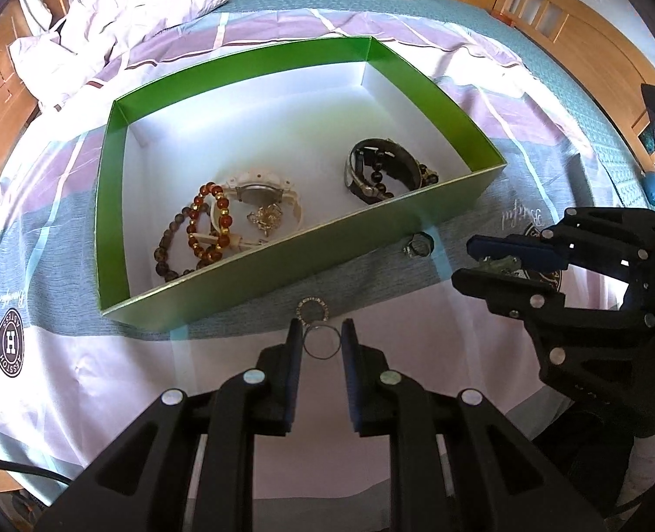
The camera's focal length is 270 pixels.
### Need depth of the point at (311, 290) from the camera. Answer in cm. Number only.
18.7

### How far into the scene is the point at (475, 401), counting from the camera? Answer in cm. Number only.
6.5

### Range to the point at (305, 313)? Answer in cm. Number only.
18.1

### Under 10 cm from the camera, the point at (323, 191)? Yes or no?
no

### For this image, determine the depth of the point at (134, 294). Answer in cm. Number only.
13.9

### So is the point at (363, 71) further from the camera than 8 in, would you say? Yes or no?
yes

